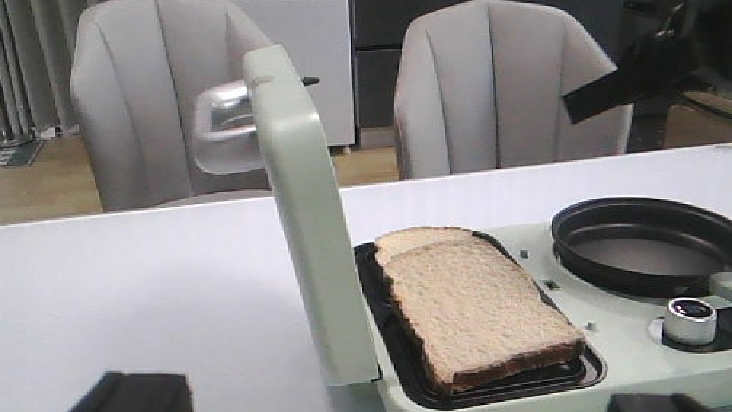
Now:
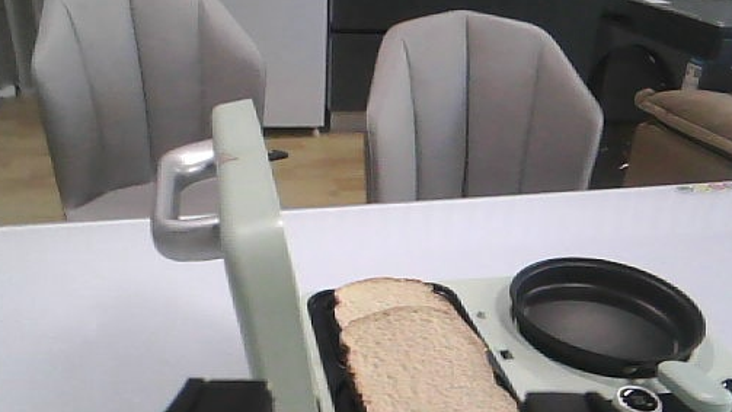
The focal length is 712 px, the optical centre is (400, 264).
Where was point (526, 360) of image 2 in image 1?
[572, 289]
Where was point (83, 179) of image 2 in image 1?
[127, 194]
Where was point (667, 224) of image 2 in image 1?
[708, 177]
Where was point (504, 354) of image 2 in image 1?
[549, 285]
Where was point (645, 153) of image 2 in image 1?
[680, 131]
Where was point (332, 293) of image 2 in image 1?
[372, 244]
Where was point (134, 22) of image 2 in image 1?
[165, 41]
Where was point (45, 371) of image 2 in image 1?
[100, 336]
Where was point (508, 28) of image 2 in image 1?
[530, 11]
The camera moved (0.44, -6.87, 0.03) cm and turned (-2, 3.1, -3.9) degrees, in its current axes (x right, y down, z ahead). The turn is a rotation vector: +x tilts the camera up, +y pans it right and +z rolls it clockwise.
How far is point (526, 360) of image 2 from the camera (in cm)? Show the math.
Match in image 1: (572, 289)
Lens distortion: small
With the camera's turn undone = (572, 289) rotated by (2, -3.1, 3.9) degrees = (530, 274)
Parallax in y = 274 - 360 = -86 px
Pixels from centre = 274 - 264 = 10 px
Depth = (focal length × move down - pixels from centre × move ahead) / parallax = (712 × (-6.87) - 10 × 0.03) / (-86) = (-4891.44 - 0.3) / (-86) = -4891.74 / (-86) = 56.9 cm
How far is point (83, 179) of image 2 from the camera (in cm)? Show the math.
Match in image 1: (127, 194)
Lens distortion: small
With the camera's turn undone = (127, 194) rotated by (2, -3.1, 3.9) degrees = (87, 147)
Parallax in y = 147 - 179 = -32 px
Pixels from centre = 147 - 264 = -117 px
Depth = (focal length × move down - pixels from centre × move ahead) / parallax = (712 × (-6.87) - (-117) × 0.03) / (-32) = (-4891.44 - (-3.51)) / (-32) = -4887.93 / (-32) = 152.7 cm
